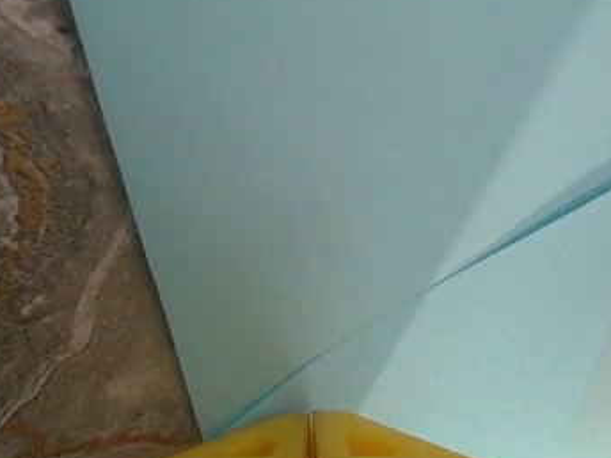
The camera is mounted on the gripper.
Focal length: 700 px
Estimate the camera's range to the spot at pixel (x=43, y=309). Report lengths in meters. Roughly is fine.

The camera is 0.07 m from the spot at pixel (x=43, y=309).

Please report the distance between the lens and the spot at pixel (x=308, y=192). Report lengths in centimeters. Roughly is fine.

It's about 9 cm away.

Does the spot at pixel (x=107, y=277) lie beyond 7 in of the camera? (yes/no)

no

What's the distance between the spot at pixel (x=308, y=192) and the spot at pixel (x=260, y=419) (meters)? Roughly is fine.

That's roughly 0.03 m.

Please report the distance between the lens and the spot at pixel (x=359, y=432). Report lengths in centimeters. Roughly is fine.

It's 8 cm away.

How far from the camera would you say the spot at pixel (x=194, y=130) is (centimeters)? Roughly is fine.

Around 8 cm.

